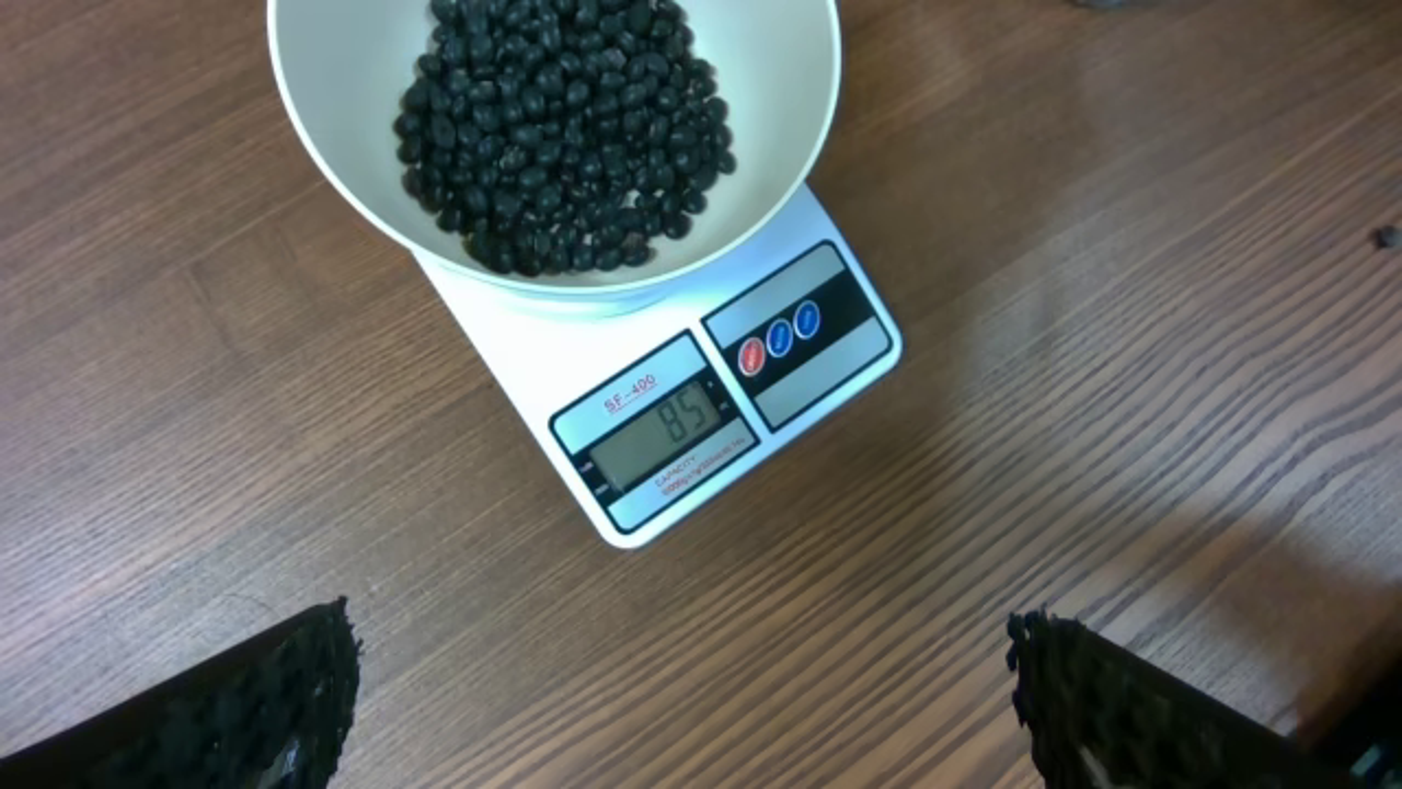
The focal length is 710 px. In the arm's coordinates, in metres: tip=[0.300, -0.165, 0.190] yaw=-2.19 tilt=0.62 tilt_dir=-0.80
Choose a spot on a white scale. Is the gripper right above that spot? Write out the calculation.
White scale: at (664, 393)
Spot straight below the gripper: (638, 551)
Gap right in the image ≈ 0.010 m
Gap up in the image ≈ 0.062 m
Image right, in the arm's axes = (cos(yaw), sin(yaw)) = (cos(-2.19), sin(-2.19)) = (-0.580, -0.814)
Image up, in the arm's axes = (-sin(yaw), cos(yaw)) = (0.814, -0.580)
Move = gap right × image right + gap up × image up = 0.010 × (-0.580, -0.814) + 0.062 × (0.814, -0.580) = (0.045, -0.044) m
Goal = tip + move = (0.300, -0.165) + (0.045, -0.044) = (0.345, -0.209) m
Distance to move = √(0.045² + (-0.044)²) = 0.063 m
Lined up (within 0.02 m)? 0.063 ≥ 0.02, so no
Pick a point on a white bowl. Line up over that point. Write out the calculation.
White bowl: at (347, 42)
Spot straight below the gripper: (638, 551)
Gap right in the image ≈ -0.100 m
Gap up in the image ≈ 0.167 m
Image right, in the arm's axes = (cos(yaw), sin(yaw)) = (cos(-2.19), sin(-2.19)) = (-0.580, -0.814)
Image up, in the arm's axes = (-sin(yaw), cos(yaw)) = (0.814, -0.580)
Move = gap right × image right + gap up × image up = -0.100 × (-0.580, -0.814) + 0.167 × (0.814, -0.580) = (0.194, -0.015) m
Goal = tip + move = (0.300, -0.165) + (0.194, -0.015) = (0.494, -0.180) m
Distance to move = √(0.194² + (-0.015)²) = 0.195 m
Lined up before moving (within 0.02 m)? 0.195 ≥ 0.02, so no
